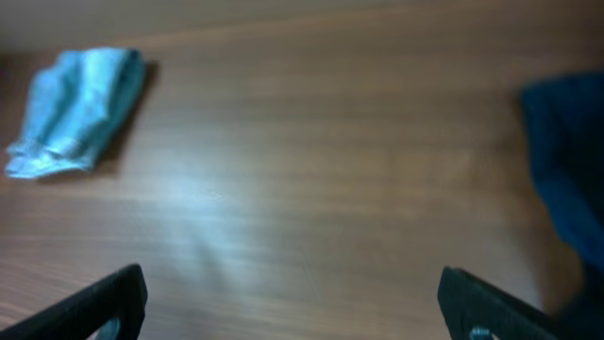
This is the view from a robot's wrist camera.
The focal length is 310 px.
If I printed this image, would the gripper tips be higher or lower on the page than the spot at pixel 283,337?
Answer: higher
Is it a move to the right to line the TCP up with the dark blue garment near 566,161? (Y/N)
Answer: Y
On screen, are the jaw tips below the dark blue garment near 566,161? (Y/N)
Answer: Y
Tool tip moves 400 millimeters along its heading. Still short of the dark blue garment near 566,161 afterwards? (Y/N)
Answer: N
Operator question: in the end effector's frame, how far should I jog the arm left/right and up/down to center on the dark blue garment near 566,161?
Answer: 316 millimeters right, 71 millimeters down
